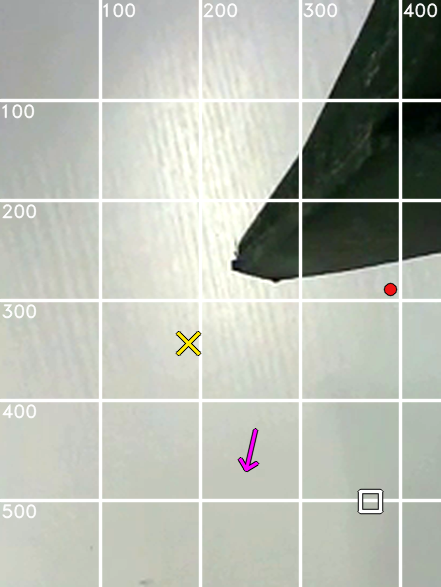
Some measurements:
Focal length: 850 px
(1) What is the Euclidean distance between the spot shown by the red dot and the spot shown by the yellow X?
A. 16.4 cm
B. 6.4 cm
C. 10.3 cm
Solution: B
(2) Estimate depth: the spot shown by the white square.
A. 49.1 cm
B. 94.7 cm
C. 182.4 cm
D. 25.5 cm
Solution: D
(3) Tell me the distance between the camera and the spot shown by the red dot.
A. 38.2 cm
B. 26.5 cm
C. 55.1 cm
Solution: B
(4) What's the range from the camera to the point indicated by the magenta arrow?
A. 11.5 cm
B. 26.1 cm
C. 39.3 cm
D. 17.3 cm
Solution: B
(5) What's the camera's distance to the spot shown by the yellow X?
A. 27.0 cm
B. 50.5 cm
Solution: A
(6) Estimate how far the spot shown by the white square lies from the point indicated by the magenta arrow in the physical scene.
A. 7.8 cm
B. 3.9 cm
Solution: B
